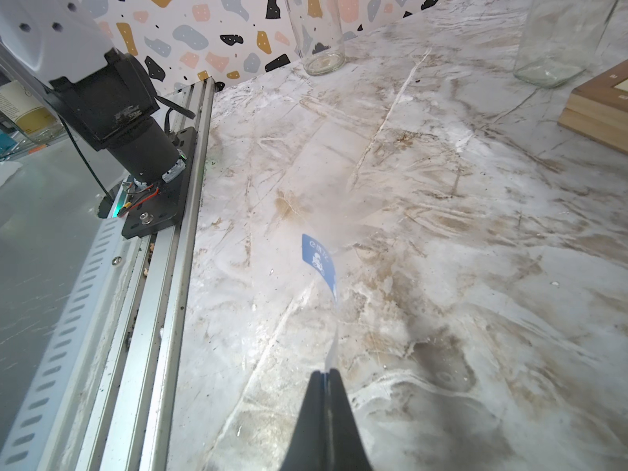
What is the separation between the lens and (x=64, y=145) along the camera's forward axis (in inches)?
21.90

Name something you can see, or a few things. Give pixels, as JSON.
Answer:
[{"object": "blue-and-white label", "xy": [318, 260]}]

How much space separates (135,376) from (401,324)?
204mm

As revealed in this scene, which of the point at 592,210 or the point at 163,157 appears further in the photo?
the point at 163,157

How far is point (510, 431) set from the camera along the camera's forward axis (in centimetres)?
12.9

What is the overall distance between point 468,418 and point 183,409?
0.178 m

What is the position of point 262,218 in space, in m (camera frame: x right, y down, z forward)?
(-0.052, -0.016, 0.274)

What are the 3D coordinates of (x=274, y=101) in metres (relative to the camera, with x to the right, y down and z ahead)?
(-0.063, -0.202, 0.429)

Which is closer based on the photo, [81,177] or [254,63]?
[81,177]

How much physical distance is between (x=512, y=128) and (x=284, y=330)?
27.6 centimetres

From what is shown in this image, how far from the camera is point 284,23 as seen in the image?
539 millimetres

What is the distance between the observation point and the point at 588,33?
0.229m

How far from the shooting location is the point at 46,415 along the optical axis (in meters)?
0.208

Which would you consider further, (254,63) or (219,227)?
(254,63)

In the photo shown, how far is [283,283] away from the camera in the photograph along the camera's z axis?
22.0cm

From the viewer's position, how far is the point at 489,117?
26.7cm

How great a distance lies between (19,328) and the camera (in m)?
0.274

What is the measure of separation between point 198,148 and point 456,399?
412 millimetres
